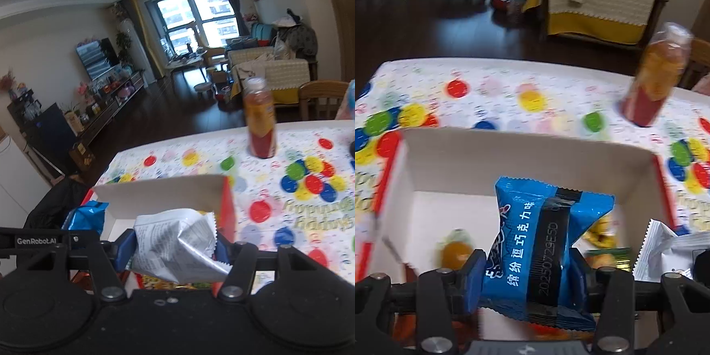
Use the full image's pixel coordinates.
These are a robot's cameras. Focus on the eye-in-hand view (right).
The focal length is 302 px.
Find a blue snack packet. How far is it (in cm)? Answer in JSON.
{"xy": [541, 250], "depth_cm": 13.0}
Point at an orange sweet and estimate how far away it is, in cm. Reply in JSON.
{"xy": [456, 252], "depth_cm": 29.6}
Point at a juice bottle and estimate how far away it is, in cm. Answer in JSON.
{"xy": [657, 77], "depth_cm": 41.5}
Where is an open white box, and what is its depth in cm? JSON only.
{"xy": [529, 154], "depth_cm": 31.6}
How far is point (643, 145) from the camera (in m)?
0.469
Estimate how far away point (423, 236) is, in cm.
33.2
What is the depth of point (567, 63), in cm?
184.2
